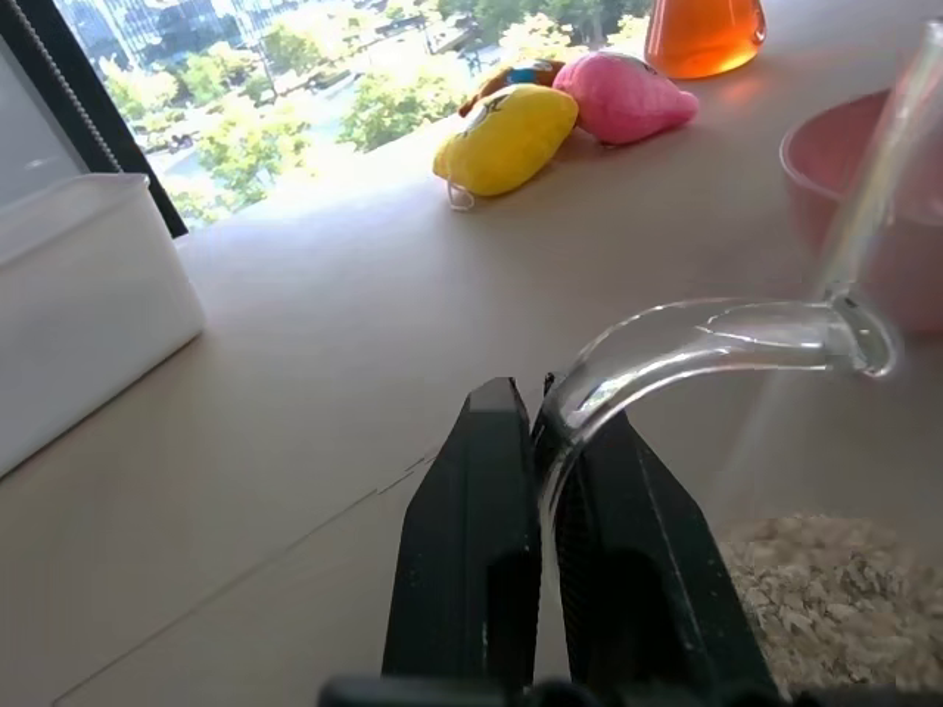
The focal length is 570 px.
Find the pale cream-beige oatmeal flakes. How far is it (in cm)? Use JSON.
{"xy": [825, 597], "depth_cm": 12.4}
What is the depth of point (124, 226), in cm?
27.9
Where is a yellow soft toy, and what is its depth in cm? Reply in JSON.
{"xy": [509, 136], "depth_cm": 35.9}
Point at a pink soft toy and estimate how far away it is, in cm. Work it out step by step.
Pixel: (626, 96)
Endpoints: (566, 63), (664, 130)
Size in the image = sqrt((664 - 566)**2 + (130 - 63)**2) = 119 px
Physical size ~ 8.2 cm
Depth = focal length * physical size / size in the image = 570 * 8.2 / 119 = 39.3 cm
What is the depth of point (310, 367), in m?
0.282
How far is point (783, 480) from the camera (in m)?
0.155
